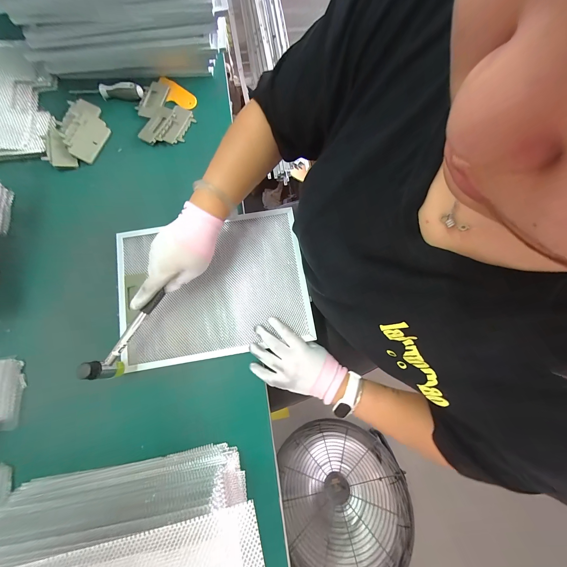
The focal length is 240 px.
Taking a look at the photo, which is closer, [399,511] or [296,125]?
[296,125]

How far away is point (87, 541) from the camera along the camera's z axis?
24.3 cm

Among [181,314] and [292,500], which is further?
[292,500]

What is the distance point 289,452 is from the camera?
0.858 metres

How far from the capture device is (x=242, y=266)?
457 mm

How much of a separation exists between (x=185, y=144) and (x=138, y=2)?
20.6 centimetres

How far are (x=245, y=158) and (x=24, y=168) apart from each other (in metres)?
0.465

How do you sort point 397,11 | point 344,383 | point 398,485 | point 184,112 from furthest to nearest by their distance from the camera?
point 398,485 → point 184,112 → point 344,383 → point 397,11

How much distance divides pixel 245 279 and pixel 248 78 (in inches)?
29.65

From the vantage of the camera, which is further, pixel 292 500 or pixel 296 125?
pixel 292 500

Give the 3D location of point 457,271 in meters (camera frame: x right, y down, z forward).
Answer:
(0.150, -0.010, 0.206)

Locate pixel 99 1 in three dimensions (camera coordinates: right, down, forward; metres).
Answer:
(-0.288, -0.443, 0.376)

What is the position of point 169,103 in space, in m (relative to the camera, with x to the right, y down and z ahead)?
(-0.246, -0.391, 0.519)

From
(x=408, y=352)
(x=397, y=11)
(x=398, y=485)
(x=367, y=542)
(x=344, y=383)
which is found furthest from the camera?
(x=398, y=485)

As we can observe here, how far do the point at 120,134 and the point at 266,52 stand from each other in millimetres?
587

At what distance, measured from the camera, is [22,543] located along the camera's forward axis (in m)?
0.262

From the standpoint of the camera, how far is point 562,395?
0.170 metres

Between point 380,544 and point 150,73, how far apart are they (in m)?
1.360

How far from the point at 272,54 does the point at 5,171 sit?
31.14 inches

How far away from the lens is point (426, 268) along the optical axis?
0.224 m

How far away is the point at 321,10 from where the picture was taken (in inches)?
45.11

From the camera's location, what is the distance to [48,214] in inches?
18.87

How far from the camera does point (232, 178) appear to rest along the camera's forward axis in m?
0.370
